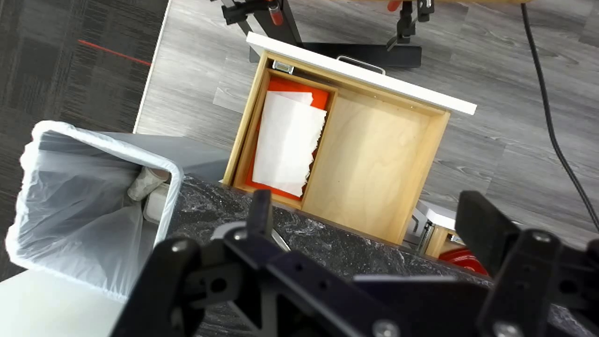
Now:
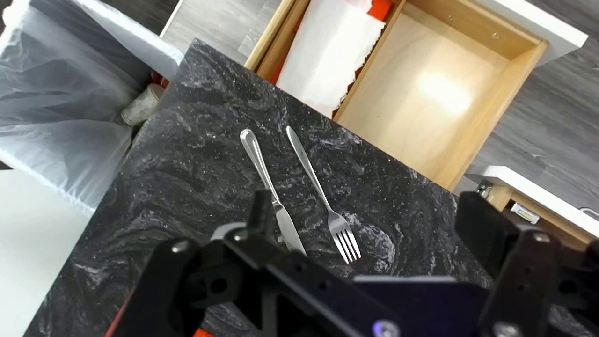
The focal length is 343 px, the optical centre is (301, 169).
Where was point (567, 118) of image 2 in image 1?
[516, 98]
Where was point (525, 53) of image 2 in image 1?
[438, 116]
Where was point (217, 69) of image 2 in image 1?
[206, 194]
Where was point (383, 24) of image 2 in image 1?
[325, 112]
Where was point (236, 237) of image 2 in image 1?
on the gripper
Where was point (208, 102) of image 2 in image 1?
[205, 220]
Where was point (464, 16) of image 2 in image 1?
[385, 97]
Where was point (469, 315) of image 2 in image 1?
on the gripper
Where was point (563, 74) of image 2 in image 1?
[504, 60]
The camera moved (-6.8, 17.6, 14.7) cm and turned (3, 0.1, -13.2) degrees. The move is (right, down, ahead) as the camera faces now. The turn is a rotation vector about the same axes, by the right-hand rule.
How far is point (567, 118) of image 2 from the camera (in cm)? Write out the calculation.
Match in image 1: (516, 98)
Lens distortion: small
Without the rotation = (516, 98) rotated by (-3, -0.1, 13.2) degrees = (522, 167)
Disparity in y = 167 - 118 = 49 px
Pixels from centre = 167 - 169 = -2 px
Depth = (focal length * move down - pixels from centre * move ahead) / disparity = (343 * 17.6 - (-2) * 14.7) / 49 = (6036.8 - (-29.4)) / 49 = 6066.2 / 49 = 123.8 cm
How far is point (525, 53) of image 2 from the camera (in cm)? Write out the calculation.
Match in image 1: (438, 116)
Lens distortion: small
Without the rotation = (438, 116) rotated by (-3, -0.1, 13.2) degrees = (443, 166)
Disparity in y = 166 - 53 = 113 px
Pixels from centre = 166 - 169 = -3 px
Depth = (focal length * move down - pixels from centre * move ahead) / disparity = (343 * 17.6 - (-3) * 14.7) / 113 = (6036.8 - (-44.1)) / 113 = 6080.9 / 113 = 53.8 cm
